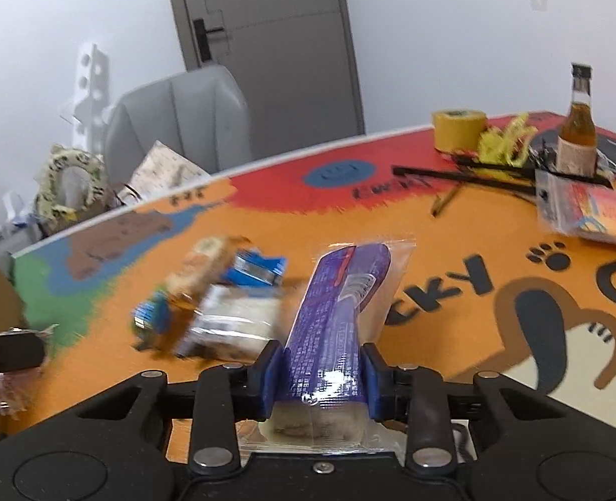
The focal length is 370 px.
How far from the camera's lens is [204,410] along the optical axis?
7.3 cm

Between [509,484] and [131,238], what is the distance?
1.613 feet

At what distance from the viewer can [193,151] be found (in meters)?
1.098

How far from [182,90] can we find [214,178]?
0.645m

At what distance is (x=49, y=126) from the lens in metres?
1.616

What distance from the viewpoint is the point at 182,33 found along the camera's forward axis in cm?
161.3

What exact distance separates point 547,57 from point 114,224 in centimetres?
95.4

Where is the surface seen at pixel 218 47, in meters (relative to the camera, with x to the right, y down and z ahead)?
(-0.471, -1.050, 1.699)

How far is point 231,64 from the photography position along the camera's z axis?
1765 mm

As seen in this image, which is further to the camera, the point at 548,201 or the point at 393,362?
the point at 548,201

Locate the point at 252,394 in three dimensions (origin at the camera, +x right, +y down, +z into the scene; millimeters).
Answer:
(-15, 37, 92)

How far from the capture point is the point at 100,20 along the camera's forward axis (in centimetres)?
144.0

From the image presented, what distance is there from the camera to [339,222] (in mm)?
385

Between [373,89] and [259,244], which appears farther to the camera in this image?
[373,89]

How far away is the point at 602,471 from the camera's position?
0.040 m

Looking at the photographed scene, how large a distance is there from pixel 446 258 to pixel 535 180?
0.517 ft

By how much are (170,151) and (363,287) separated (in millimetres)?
1037

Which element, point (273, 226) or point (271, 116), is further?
point (271, 116)

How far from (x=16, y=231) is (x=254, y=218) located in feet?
6.553

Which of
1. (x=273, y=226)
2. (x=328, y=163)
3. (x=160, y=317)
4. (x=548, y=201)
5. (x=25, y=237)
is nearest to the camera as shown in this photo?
(x=160, y=317)

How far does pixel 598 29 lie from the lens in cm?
47.5

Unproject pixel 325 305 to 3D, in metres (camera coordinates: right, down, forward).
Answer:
(0.007, 0.022, 0.147)

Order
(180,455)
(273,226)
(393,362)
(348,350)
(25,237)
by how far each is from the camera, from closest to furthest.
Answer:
(348,350) < (180,455) < (393,362) < (273,226) < (25,237)
